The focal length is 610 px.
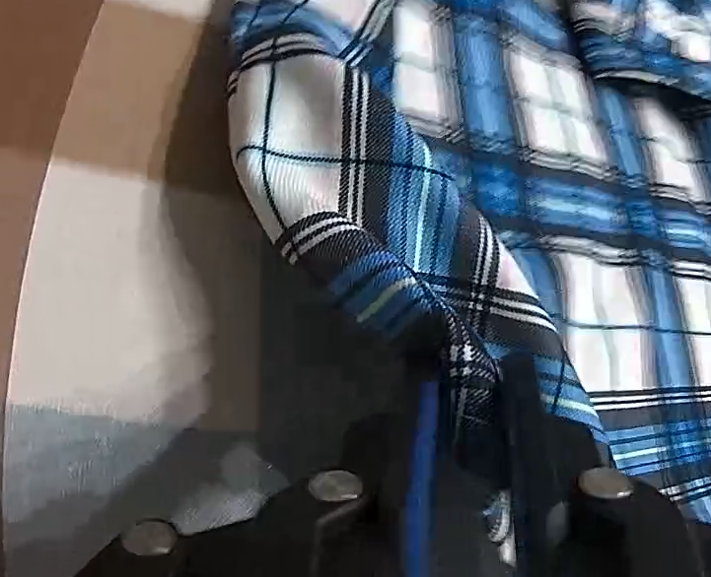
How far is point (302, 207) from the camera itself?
0.134 m

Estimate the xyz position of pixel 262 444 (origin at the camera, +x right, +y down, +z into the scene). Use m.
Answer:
(-0.021, 0.035, 0.131)

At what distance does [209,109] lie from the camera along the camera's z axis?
0.491 ft

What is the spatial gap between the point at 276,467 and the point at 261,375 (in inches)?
0.83

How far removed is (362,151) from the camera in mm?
140

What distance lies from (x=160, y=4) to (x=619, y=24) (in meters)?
0.172

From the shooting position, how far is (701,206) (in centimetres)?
22.2

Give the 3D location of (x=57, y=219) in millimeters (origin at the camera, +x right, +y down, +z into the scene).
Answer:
(-68, -14, 125)

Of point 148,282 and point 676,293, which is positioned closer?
point 148,282

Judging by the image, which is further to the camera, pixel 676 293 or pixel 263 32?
pixel 676 293

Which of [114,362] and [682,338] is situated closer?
[114,362]

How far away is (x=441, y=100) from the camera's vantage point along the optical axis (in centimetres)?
18.4

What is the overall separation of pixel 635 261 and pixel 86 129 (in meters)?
0.177

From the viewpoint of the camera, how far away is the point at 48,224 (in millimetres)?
124

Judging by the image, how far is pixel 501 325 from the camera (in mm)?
136

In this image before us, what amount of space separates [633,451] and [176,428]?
0.132 m

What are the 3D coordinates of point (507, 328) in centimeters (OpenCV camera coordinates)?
(3.4, 0.9, 13.6)

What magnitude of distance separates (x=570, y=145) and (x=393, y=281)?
110 millimetres

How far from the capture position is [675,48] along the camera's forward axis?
8.36 inches

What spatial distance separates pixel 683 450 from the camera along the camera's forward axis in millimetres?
178

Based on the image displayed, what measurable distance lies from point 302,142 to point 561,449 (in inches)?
3.48
